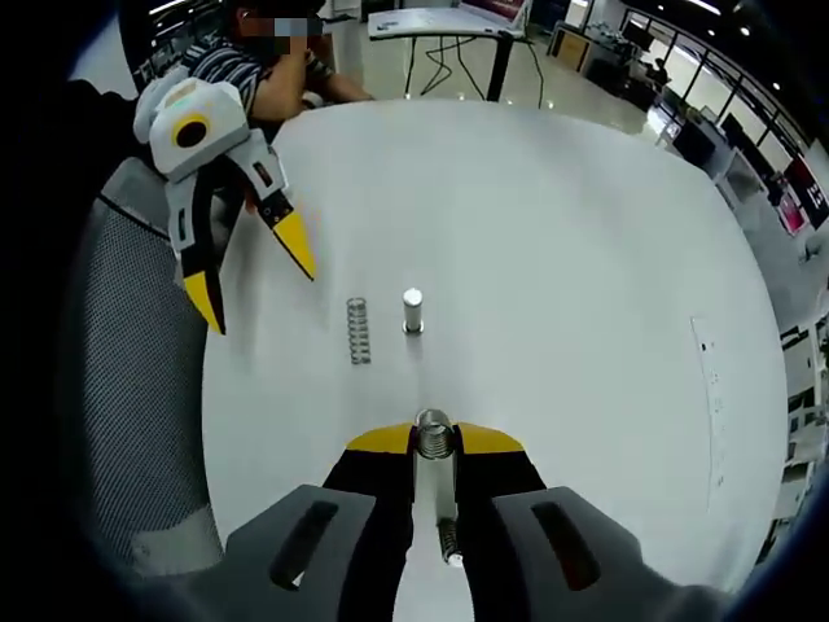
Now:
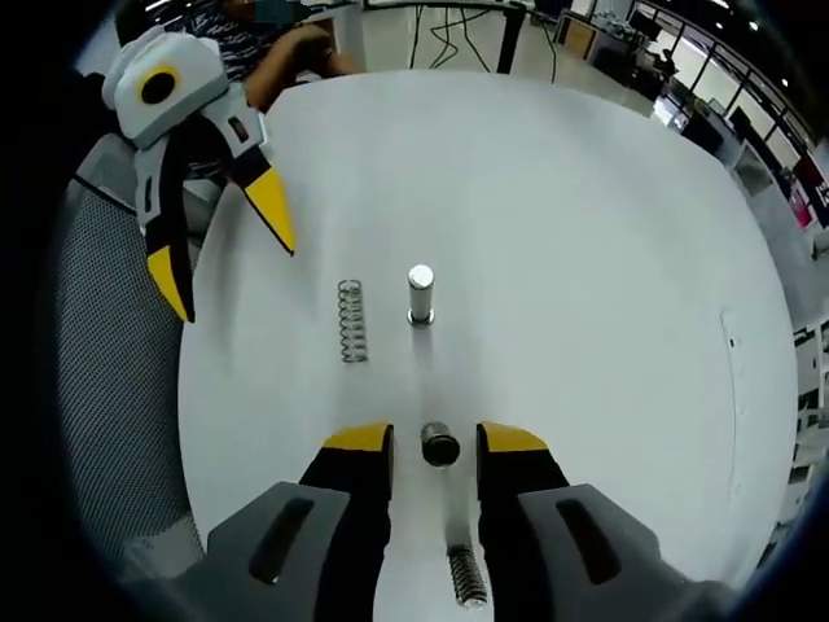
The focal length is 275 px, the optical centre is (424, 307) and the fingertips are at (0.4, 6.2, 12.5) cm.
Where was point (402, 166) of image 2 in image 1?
[400, 197]
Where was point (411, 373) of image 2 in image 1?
[405, 374]
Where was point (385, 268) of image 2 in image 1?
[386, 284]
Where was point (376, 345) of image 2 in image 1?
[377, 350]
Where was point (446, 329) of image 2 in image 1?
[435, 337]
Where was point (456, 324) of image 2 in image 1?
[445, 333]
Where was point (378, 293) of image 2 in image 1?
[380, 306]
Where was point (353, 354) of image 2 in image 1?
[360, 357]
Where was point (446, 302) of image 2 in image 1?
[437, 314]
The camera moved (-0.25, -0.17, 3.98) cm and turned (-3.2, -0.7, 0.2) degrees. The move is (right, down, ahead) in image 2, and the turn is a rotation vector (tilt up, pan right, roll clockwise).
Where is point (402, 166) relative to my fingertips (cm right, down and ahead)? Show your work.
Same point in image 1: (400, 197)
Lens distortion: too large to triangulate
Estimated depth ≈ 22.9 cm
Right of the camera ≈ -2.1 cm
Down from the camera ≈ -12.9 cm
Offset = (right, down, depth) − fingertips = (-2.1, -12.9, 22.9) − (0.4, 6.2, 12.5) = (-2.5, -19.1, 10.4) cm
Between the fingers? no
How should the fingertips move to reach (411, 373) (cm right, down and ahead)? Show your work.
Same point in image 1: (405, 374)
Lens distortion: small
Without the rotation = (405, 374) rotated by (3.2, 0.7, -0.2) degrees = (409, 358)
Parallax in y = 358 − 373 = -15 px
Pixels from centre = 358 − 307 = 51 px
Depth = (focal length × move down − pixels from centre × move ahead) / parallax = (275 × (-0.17) − 51 × 3.98) / (-15) = (-46.75 − 202.98) / (-15) = -249.73 / (-15) = 16.6 cm
Right of the camera = (x − centre x) × depth / focal length = (411 − 424) × 16.6 / 275 = -0.8 cm
Down from the camera = (y − centre y) × depth / focal length = (373 − 307) × 16.6 / 275 = 4.0 cm
Offset = (right, down, depth) − fingertips = (-0.8, 4.0, 16.6) − (0.4, 6.2, 12.5) = (-1.2, -2.2, 4.1) cm
Between the fingers? no
